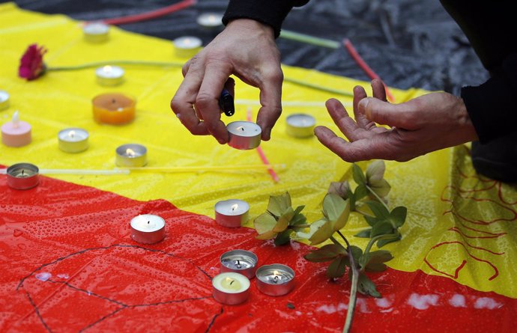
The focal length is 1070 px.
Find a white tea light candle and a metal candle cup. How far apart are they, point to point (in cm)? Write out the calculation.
White tea light candle: pixel (231, 288), depth ≈ 109.4 cm
Metal candle cup: pixel (275, 279), depth ≈ 112.5 cm
Difference across the image ≈ 4.6 cm
Depth difference = 112.5 - 109.4 = 3.1 cm
Straight-line distance = √(difference across the image² + depth difference²) = √(4.6² + 3.1²) = 5.5 cm
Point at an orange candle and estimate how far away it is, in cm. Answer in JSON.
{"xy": [113, 108], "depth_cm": 144.1}
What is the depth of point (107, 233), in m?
1.187
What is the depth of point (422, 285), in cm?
114.3
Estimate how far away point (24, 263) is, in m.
1.126
